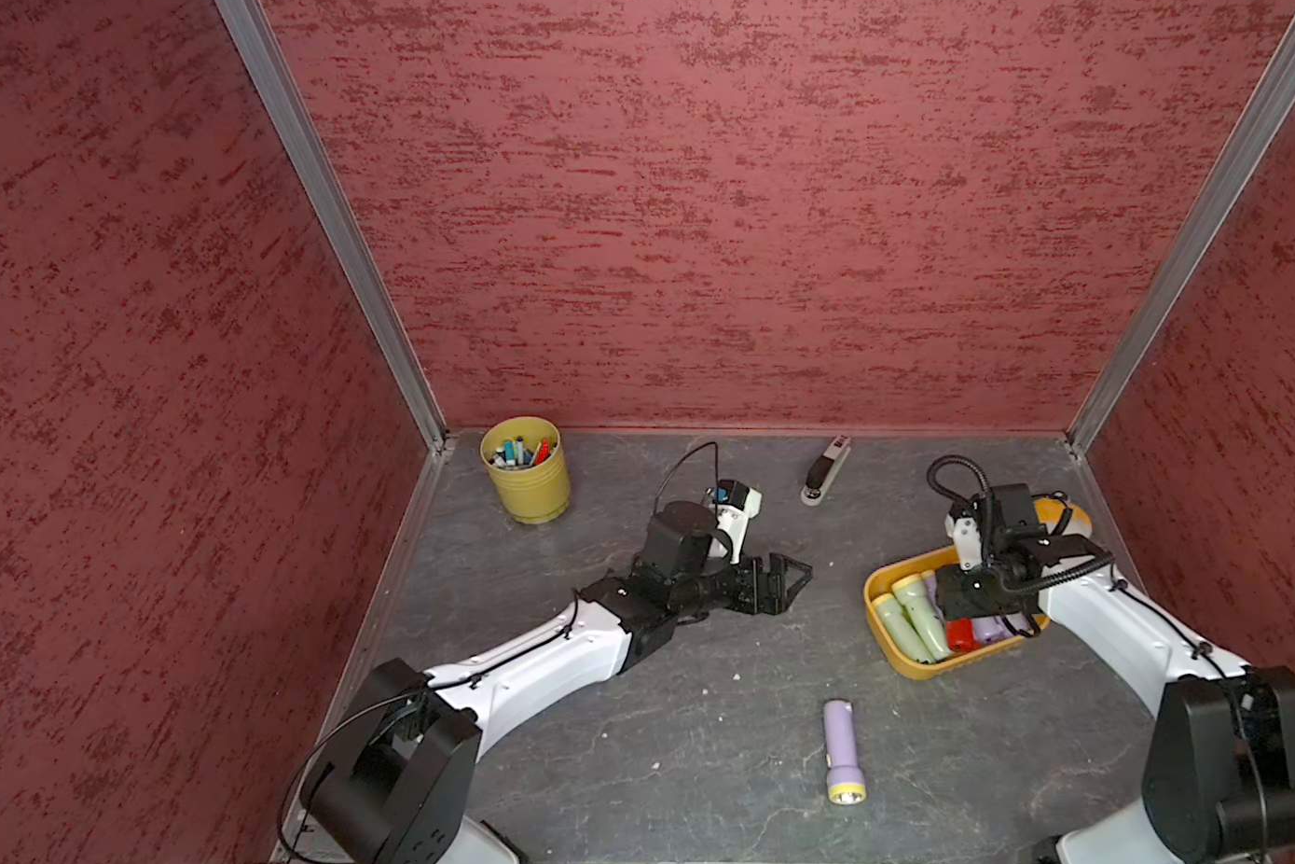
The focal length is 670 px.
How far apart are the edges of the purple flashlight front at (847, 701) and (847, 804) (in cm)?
12.4
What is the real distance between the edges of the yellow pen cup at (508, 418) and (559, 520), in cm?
17.5
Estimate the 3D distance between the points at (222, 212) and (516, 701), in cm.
66.0
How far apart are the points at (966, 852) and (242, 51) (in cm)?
124.8
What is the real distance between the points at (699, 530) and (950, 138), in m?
0.612
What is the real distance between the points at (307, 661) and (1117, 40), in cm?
126.5
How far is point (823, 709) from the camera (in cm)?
89.1
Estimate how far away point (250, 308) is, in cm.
78.9
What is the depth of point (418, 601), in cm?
102.3
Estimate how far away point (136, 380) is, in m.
0.636
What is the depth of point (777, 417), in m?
1.241
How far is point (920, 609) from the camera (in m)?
0.955
